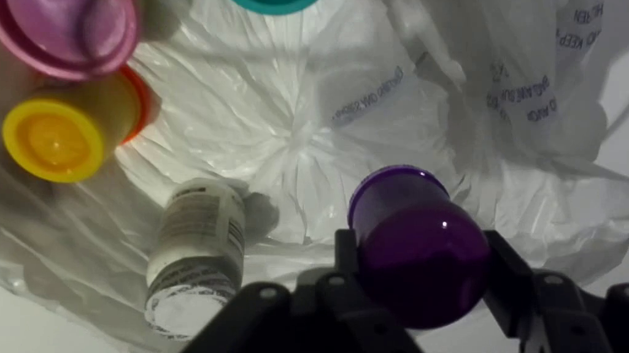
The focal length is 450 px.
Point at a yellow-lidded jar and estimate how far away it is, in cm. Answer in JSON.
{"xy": [68, 125], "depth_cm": 18.0}
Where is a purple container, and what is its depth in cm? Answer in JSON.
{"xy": [420, 238], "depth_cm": 14.4}
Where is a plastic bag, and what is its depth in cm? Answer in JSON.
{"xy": [343, 88], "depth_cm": 23.2}
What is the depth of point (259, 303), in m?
0.112
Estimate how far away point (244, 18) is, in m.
0.213
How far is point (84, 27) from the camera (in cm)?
16.4
